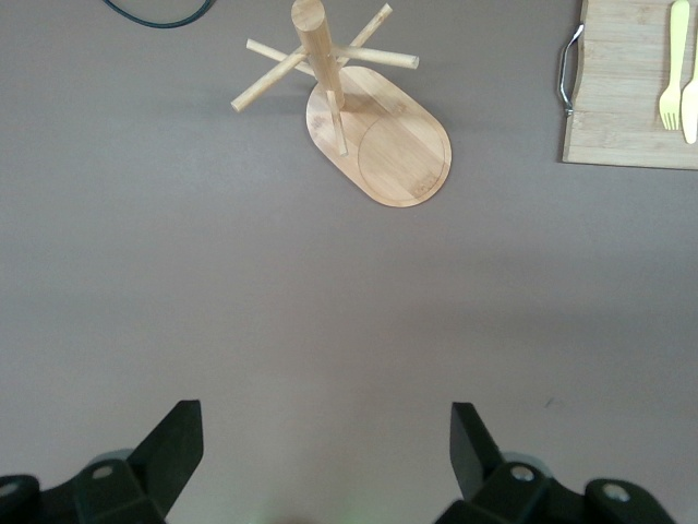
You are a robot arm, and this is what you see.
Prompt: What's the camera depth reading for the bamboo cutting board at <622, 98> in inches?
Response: 22.0

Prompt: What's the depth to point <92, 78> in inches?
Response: 23.0

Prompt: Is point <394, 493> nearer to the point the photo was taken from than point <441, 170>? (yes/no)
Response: No

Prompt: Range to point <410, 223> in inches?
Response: 23.9

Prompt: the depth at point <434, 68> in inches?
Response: 22.6

